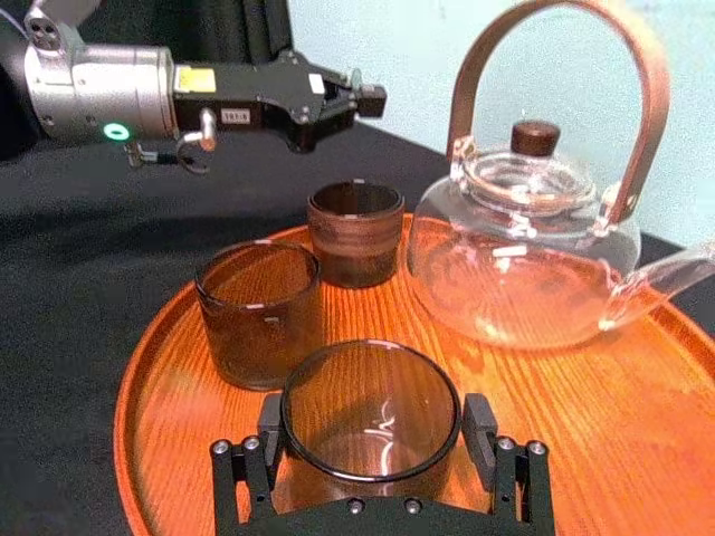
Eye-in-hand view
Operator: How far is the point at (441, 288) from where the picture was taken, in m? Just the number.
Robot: 0.27
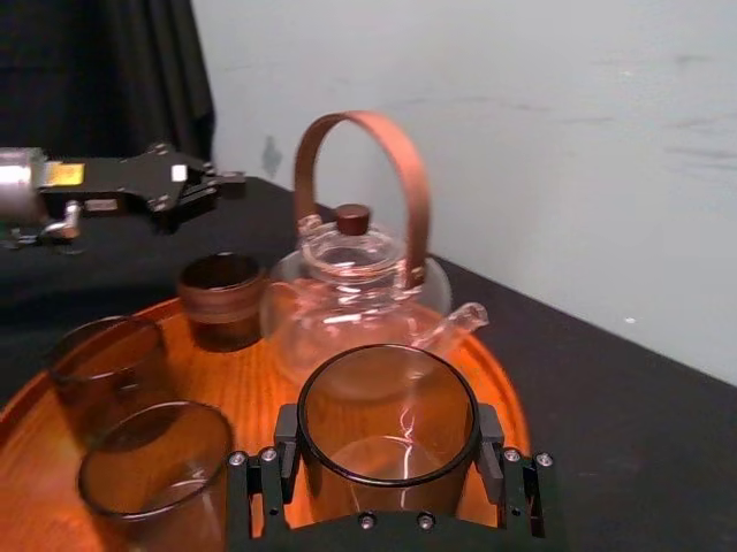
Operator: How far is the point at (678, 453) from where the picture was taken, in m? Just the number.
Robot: 0.28
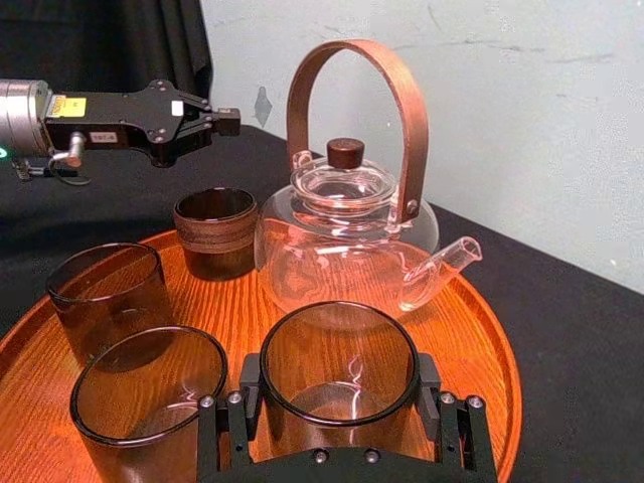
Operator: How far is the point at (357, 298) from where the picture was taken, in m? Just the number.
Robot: 0.27
